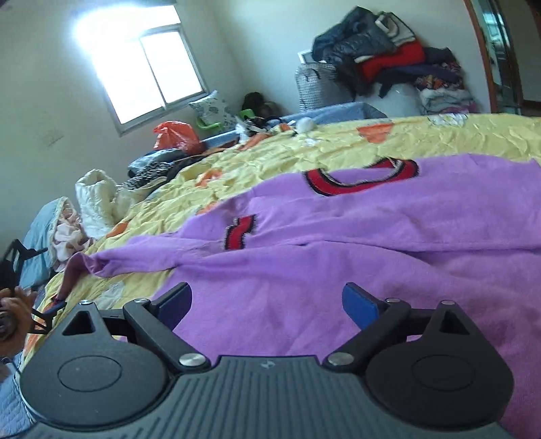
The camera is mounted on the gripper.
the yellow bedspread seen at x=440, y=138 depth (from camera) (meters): 0.367
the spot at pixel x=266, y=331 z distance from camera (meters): 0.184
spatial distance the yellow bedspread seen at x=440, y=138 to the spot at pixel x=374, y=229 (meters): 0.311
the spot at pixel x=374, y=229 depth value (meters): 0.220
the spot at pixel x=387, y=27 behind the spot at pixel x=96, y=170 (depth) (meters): 0.514
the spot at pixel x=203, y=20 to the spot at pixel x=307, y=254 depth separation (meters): 1.981
